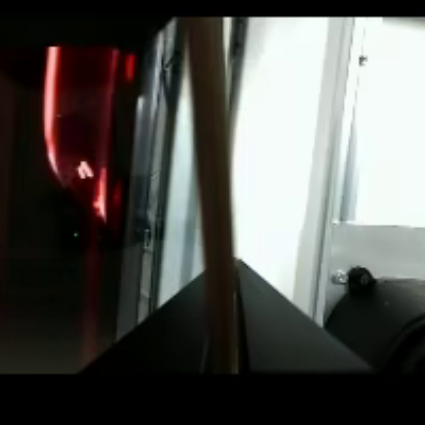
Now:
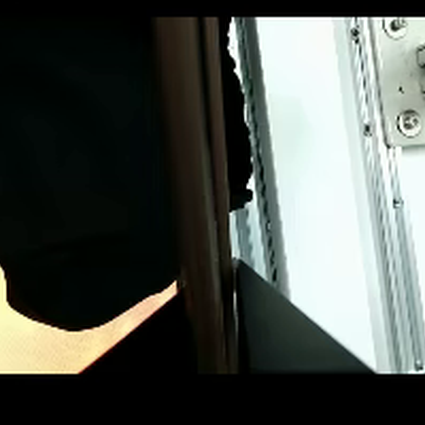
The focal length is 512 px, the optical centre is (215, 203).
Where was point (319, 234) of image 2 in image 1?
[279, 70]
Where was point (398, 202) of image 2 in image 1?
[367, 62]
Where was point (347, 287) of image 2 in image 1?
[295, 128]
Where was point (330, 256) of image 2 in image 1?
[285, 93]
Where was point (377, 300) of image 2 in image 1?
[321, 148]
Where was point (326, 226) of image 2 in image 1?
[288, 64]
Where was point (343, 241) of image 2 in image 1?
[301, 83]
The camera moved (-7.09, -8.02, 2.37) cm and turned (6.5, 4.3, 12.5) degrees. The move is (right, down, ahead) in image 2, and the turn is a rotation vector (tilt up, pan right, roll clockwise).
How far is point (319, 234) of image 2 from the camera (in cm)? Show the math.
Match in image 1: (279, 70)
Lens distortion: small
Without the rotation = (279, 70) rotated by (-6.5, -4.3, -12.5) degrees = (216, 124)
Parallax in y = 124 - 234 = -110 px
Pixels from centre = 124 - 203 = -79 px
Depth = (focal length * move down - pixels from centre * move ahead) / parallax = (512 * (-8.02) - (-79) * 2.37) / (-110) = (-4106.24 - (-187.23)) / (-110) = -3919.01 / (-110) = 35.6 cm
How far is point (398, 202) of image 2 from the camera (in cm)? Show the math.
Match in image 1: (367, 62)
Lens distortion: small
Without the rotation = (367, 62) rotated by (-6.5, -4.3, -12.5) degrees = (297, 100)
Parallax in y = 100 - 202 = -102 px
Pixels from centre = 100 - 203 = -103 px
Depth = (focal length * move down - pixels from centre * move ahead) / parallax = (512 * (-8.02) - (-103) * 2.37) / (-102) = (-4106.24 - (-244.11)) / (-102) = -3862.13 / (-102) = 37.9 cm
